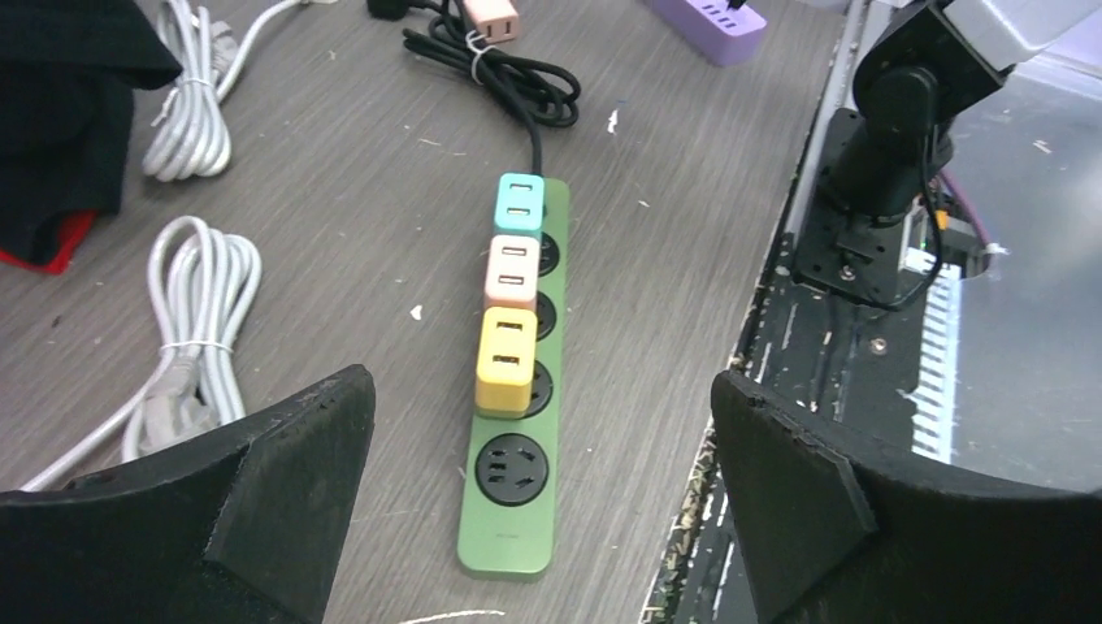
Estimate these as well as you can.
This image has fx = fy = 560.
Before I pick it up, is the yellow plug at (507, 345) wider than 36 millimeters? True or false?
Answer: False.
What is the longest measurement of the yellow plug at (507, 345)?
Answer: 53 millimeters.
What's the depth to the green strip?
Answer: 273 millimeters.
